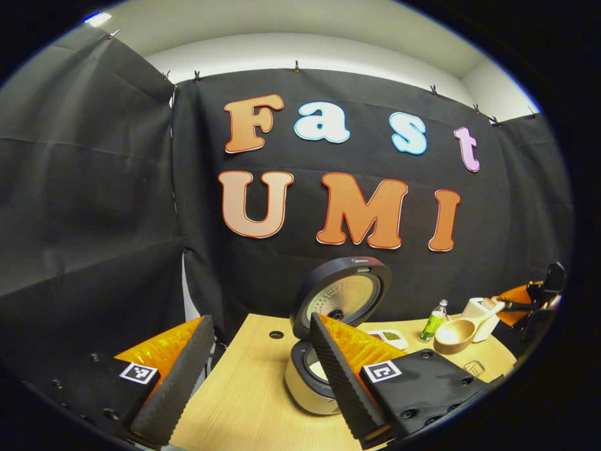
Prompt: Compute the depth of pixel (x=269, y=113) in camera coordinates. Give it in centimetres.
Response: about 82.0 cm

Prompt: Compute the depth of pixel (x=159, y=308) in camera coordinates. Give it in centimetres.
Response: about 70.5 cm

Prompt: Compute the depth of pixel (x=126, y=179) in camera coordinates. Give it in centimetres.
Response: about 53.8 cm

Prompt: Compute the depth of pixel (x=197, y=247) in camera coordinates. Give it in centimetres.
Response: about 95.5 cm

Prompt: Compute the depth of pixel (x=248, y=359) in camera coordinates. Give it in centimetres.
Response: about 53.3 cm

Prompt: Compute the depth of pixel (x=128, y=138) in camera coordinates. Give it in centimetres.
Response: about 52.1 cm

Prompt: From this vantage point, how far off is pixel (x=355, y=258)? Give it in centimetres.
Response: about 41.3 cm

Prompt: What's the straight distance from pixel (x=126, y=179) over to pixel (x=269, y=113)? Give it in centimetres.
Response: about 68.6 cm

